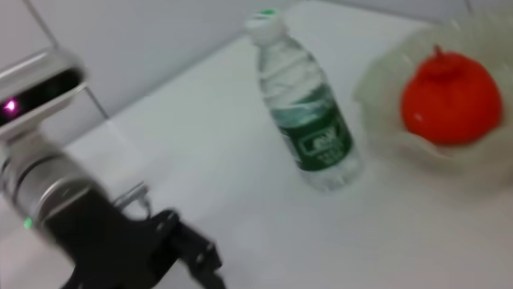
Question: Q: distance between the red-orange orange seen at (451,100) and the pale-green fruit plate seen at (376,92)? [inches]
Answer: approximately 3.3 inches

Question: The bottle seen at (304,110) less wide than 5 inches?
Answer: yes

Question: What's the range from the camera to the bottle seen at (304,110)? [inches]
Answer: approximately 19.0 inches

